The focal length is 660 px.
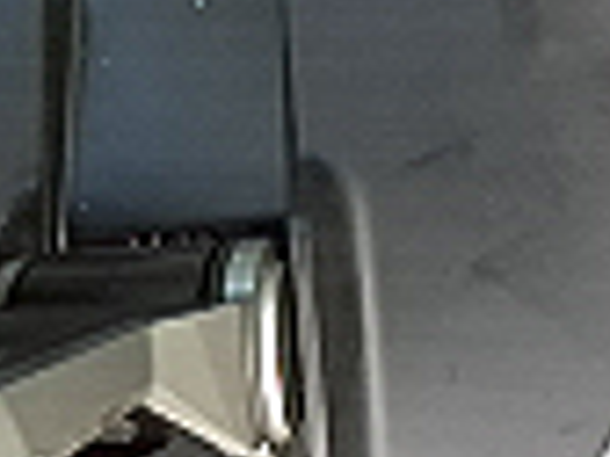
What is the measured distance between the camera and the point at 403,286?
16.68 inches

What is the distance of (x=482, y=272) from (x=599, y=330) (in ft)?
0.23

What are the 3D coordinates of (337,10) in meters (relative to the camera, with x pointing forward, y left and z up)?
(0.439, -0.020, 0.144)

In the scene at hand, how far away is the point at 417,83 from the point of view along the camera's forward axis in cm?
43.2

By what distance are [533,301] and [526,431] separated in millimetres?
76

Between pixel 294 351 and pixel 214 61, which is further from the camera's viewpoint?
pixel 214 61

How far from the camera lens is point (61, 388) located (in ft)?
0.65

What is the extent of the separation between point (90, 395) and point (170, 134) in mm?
299

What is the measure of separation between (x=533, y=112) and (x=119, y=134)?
0.938 ft

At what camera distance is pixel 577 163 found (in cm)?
42.0

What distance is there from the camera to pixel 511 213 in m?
0.42

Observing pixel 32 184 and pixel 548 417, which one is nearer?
pixel 548 417

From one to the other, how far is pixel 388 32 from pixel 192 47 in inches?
5.77

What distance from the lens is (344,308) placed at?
42.2cm

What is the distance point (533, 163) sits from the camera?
423 mm

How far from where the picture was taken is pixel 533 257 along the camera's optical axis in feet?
1.38

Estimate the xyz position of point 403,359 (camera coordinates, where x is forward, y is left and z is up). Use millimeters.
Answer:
(420, -58, -80)

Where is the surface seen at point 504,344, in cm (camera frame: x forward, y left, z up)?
(41.9, -11.5, -6.9)

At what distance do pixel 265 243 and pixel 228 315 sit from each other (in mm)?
63

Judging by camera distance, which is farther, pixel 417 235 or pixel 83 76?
pixel 83 76

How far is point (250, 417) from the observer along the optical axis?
340mm
